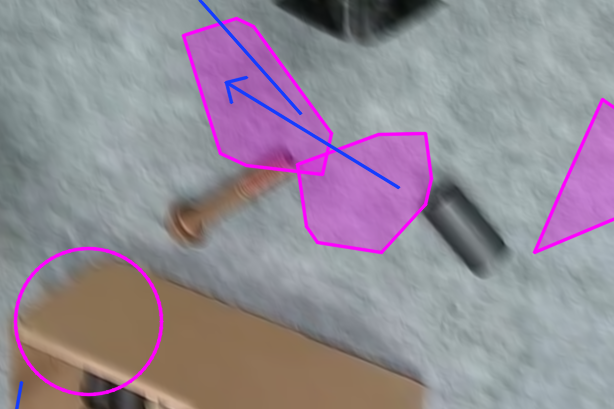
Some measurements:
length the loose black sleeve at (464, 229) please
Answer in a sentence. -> I make the loose black sleeve at (464, 229) about 3.7 cm.
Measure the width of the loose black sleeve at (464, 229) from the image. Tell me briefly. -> 1.7 cm wide.
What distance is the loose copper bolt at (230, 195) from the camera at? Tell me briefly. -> About 27.5 cm.
